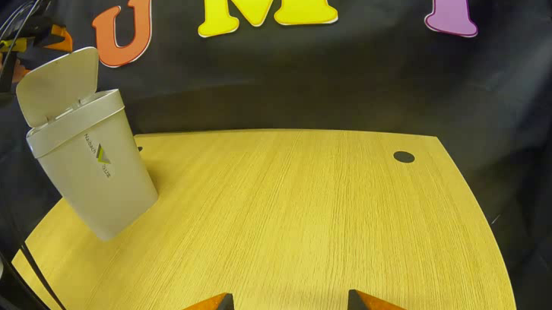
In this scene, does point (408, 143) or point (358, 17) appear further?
point (408, 143)

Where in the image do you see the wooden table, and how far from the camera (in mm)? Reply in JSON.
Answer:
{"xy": [299, 213], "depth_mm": 414}

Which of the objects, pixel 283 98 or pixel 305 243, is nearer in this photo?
pixel 305 243

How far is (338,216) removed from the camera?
0.396 meters

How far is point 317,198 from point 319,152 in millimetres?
180

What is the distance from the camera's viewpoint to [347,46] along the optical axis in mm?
508

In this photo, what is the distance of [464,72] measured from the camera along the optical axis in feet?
1.463

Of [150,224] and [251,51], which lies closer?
[150,224]

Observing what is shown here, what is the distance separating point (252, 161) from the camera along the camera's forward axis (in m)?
0.590

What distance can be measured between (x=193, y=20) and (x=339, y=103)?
1.591 feet

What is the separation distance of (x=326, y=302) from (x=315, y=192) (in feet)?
0.797

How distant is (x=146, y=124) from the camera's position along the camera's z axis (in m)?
0.802

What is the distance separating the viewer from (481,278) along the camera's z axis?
0.221 meters

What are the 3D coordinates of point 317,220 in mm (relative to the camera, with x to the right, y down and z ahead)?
(70, 125, 393)

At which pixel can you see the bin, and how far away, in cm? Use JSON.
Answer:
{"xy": [97, 166], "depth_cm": 35.7}

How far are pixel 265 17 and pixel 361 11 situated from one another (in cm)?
22.5

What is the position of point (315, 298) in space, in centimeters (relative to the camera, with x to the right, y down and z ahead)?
(5.0, 21.1, 26.4)

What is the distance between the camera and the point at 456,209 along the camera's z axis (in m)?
0.360

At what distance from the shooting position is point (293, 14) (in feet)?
1.611
